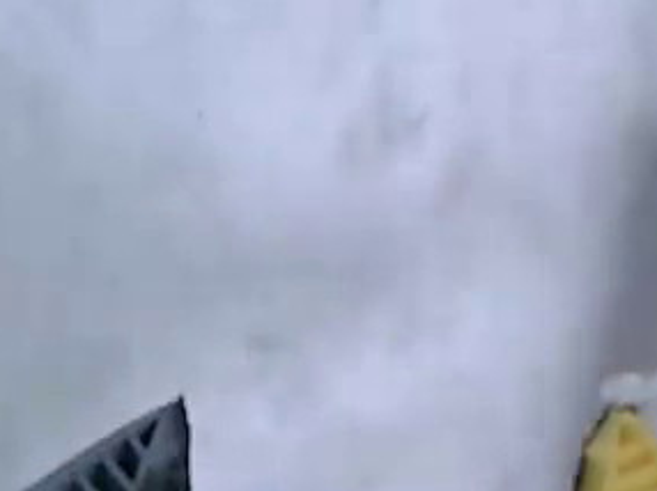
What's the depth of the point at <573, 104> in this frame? About 16.7 centimetres
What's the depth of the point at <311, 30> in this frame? About 16.3 centimetres
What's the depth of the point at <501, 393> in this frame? About 16.6 centimetres
